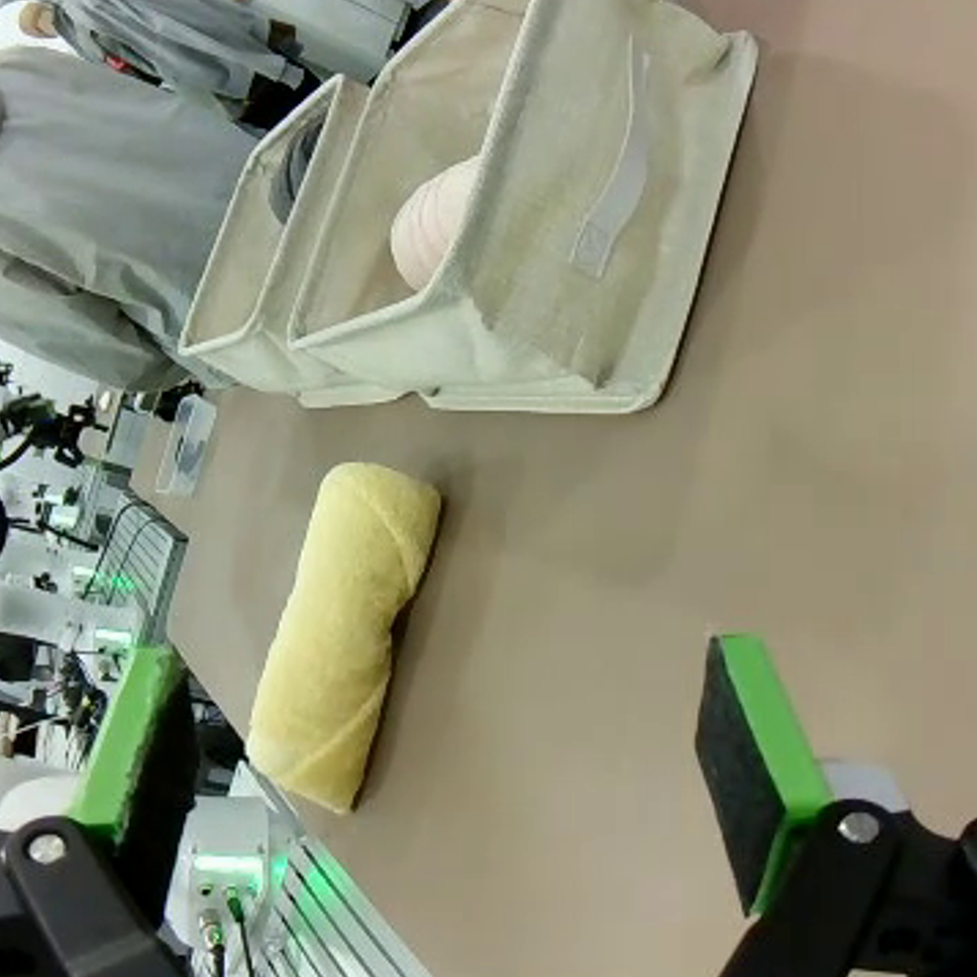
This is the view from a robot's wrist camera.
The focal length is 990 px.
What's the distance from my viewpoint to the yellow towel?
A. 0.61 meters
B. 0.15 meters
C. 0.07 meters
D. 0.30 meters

A.

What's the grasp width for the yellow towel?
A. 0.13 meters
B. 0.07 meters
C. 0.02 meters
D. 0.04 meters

B.

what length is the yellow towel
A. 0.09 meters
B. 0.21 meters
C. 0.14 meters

B.

